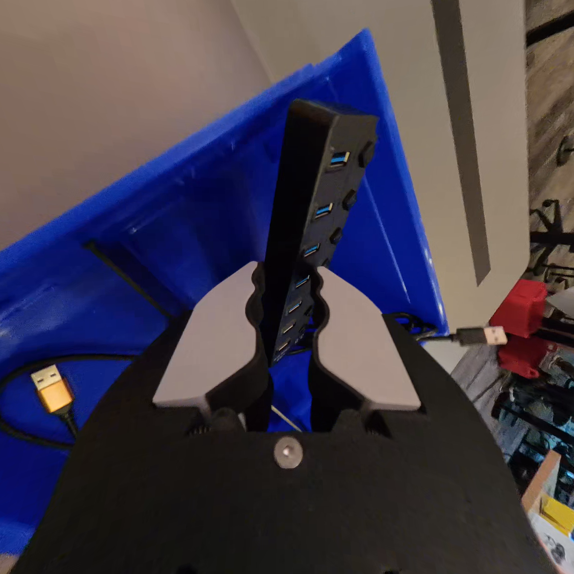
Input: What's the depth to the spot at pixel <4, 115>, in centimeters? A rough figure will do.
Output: The spot at pixel <4, 115> sits about 12 cm away.
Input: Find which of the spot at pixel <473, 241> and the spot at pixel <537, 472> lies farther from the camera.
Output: The spot at pixel <537, 472> is the farther one.
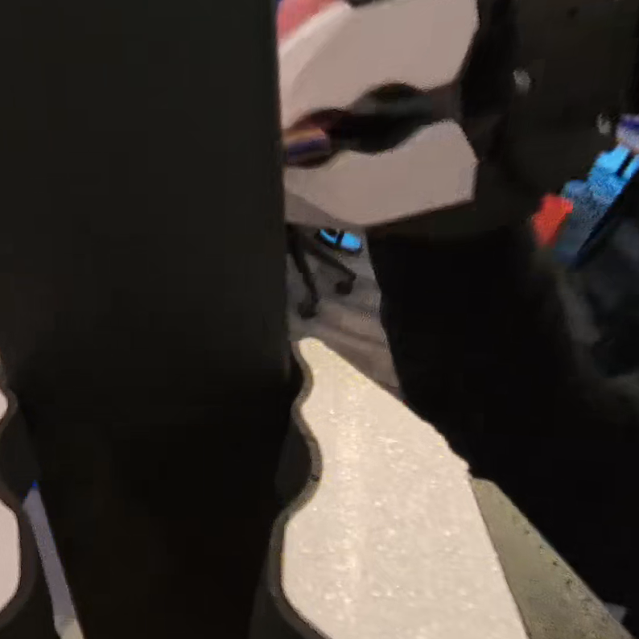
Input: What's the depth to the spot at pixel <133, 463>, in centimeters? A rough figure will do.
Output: The spot at pixel <133, 463> sits about 11 cm away.
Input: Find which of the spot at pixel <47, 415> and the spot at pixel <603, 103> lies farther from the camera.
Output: The spot at pixel <603, 103> is the farther one.
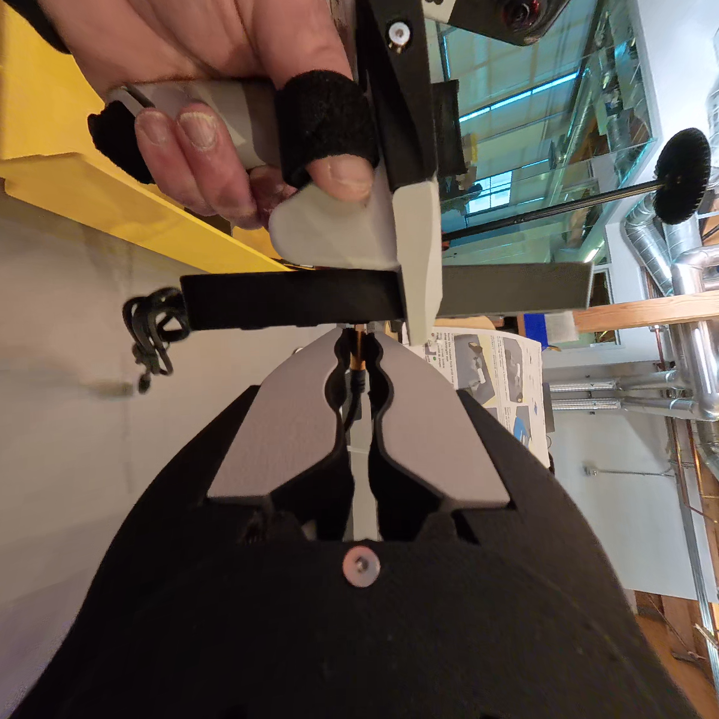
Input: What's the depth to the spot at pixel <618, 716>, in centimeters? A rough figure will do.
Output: The spot at pixel <618, 716> sits about 4 cm away.
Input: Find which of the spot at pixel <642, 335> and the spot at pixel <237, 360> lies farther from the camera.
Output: The spot at pixel <642, 335> is the farther one.
